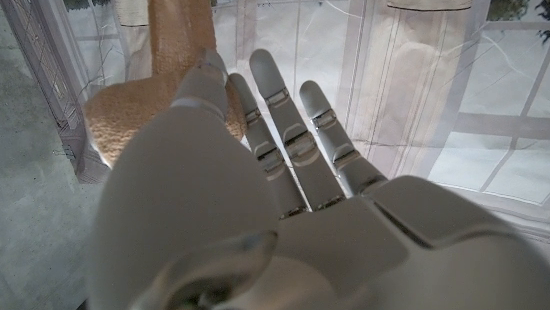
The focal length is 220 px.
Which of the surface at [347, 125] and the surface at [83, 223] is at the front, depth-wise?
The surface at [347, 125]

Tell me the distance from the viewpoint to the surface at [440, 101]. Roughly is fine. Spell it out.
Fifteen inches

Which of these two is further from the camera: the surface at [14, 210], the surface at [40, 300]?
The surface at [40, 300]

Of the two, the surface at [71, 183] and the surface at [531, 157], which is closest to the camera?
The surface at [531, 157]

